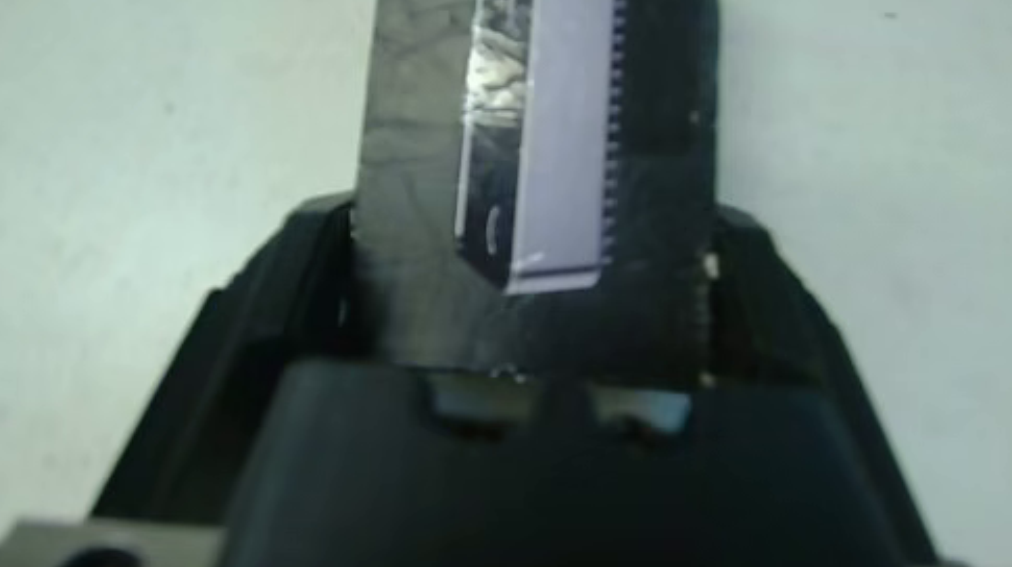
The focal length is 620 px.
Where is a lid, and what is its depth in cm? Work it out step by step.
Pixel: (541, 53)
Edges: (371, 62), (717, 75)
Size in pixels = √((717 − 371)² + (75 − 62)²) = 346 px
Actual size ≈ 5.8 cm
Distance from the camera = focal length × actual size / size in pixels = 620 × 5.8 / 346 = 10.4 cm
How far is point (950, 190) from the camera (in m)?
0.144
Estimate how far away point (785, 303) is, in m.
0.087
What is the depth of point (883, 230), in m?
0.140
